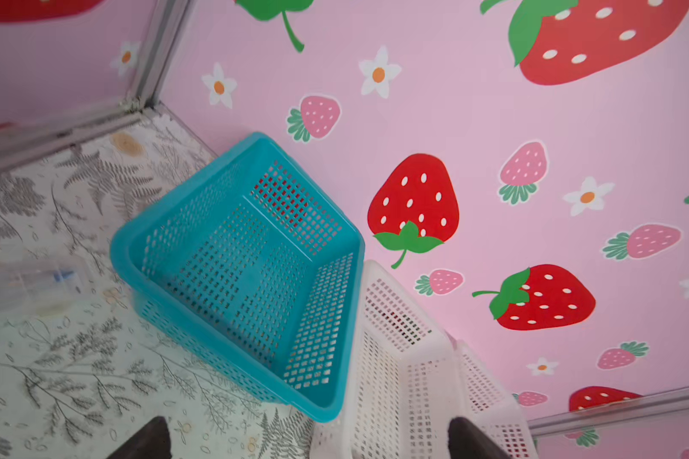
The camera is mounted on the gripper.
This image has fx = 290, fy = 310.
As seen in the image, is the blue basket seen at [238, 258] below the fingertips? no
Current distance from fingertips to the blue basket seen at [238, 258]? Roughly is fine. 37 cm
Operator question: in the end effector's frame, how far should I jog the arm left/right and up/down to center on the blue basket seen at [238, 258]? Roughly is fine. left 11 cm, then down 10 cm
